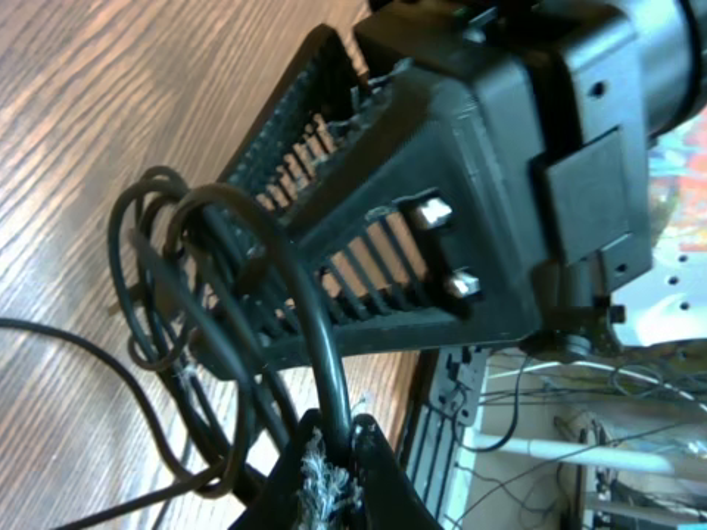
1. Can you see whether the spot at (158, 449) or the spot at (610, 485) is farther from the camera?
spot at (610, 485)
2. camera to the spot at (19, 274) longer than camera to the spot at (567, 324)? Yes or no?
No.
3. What is the depth value of the spot at (654, 278) (metres)? Digits only.
0.328
4. The spot at (592, 136) from the spot at (639, 311), distance (metres)? Digits only.
0.284
5. how far away is the spot at (639, 311) from the camera in this shot
I need it in metres. Digits only.
0.323
